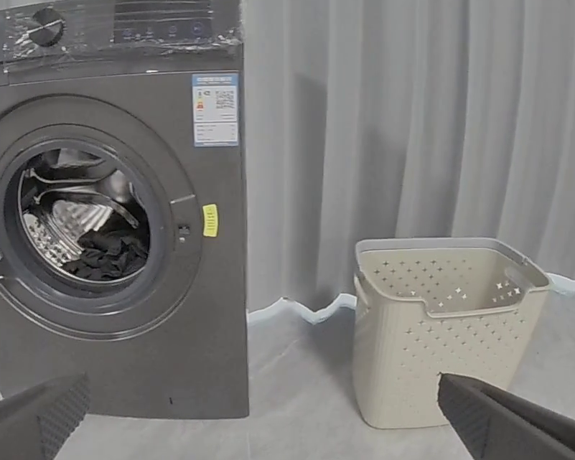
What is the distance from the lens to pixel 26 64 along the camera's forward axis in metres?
0.46

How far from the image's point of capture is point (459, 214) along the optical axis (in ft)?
3.54

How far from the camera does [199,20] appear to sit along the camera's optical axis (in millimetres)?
472

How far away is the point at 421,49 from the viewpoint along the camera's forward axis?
0.90 meters

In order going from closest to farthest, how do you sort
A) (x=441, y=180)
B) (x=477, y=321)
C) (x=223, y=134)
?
(x=223, y=134) < (x=477, y=321) < (x=441, y=180)

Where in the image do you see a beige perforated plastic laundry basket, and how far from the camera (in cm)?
[445,344], 66.8 cm

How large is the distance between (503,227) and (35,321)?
1.29m

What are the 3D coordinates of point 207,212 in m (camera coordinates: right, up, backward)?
(-0.127, 0.028, -0.586)

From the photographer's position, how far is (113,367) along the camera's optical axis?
0.69 metres

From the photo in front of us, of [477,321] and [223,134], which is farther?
[477,321]

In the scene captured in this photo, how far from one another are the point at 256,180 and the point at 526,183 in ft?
2.81

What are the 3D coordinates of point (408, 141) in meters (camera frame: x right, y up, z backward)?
(0.336, 0.240, -0.989)

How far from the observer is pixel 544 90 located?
3.195 feet

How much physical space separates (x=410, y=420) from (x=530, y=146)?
872mm

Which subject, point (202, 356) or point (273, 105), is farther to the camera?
point (273, 105)

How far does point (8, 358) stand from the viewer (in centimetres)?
66.0

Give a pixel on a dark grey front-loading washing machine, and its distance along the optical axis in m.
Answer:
(139,357), 0.681 m

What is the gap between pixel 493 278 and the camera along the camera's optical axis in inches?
33.65
